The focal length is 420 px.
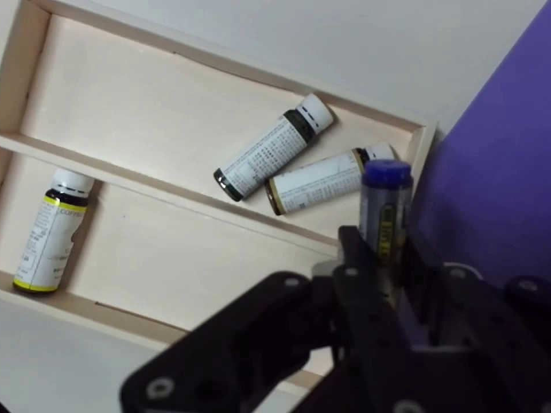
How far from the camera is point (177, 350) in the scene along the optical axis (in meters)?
0.09

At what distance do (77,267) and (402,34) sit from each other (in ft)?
0.84

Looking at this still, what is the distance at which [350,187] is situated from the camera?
250 millimetres

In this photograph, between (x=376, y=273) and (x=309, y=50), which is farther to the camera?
(x=309, y=50)

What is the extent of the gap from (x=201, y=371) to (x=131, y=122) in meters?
0.22

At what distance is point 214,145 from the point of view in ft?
0.90

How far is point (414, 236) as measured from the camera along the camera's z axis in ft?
0.51

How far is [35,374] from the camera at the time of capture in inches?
11.43

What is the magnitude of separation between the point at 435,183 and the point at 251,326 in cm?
20.1

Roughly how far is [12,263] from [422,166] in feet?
0.87

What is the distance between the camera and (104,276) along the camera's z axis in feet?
0.93

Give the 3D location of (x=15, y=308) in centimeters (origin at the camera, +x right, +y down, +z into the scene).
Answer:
(-16.9, 6.7, 28.8)

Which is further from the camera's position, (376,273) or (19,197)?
(19,197)

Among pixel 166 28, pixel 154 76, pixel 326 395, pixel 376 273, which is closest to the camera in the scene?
pixel 326 395

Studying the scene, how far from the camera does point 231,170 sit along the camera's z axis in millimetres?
251

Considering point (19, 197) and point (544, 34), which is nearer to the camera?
point (544, 34)

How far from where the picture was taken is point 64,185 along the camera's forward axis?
262mm

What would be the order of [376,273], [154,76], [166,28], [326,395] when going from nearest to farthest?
[326,395] → [376,273] → [166,28] → [154,76]

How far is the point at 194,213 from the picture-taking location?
0.906ft

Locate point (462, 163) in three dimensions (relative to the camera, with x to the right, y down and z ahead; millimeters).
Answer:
(120, -28, 262)

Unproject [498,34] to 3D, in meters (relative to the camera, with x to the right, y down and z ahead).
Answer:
(0.141, -0.109, 0.257)

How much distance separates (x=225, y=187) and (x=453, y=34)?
0.17 m

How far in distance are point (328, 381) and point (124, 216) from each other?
223 mm
